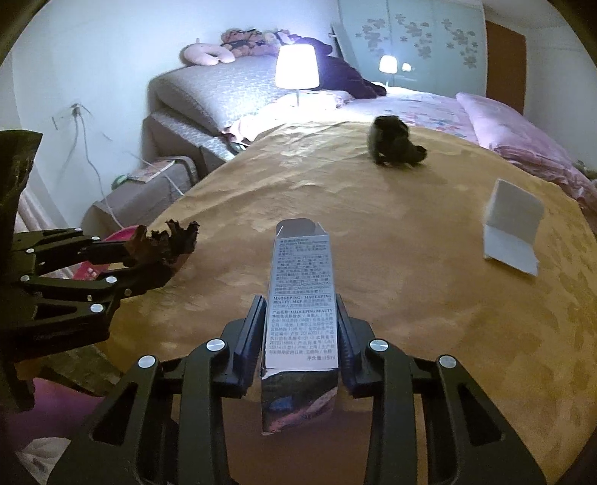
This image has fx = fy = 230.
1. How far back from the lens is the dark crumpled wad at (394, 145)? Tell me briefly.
23.0 cm from the camera.
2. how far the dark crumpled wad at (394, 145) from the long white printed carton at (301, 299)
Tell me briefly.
Around 21.4 cm, point to point.
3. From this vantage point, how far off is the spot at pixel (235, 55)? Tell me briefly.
Looks like 107.3 cm.
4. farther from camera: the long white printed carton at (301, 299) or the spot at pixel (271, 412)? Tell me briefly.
the long white printed carton at (301, 299)
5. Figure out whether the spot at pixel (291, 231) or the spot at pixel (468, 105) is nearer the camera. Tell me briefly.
It's the spot at pixel (291, 231).
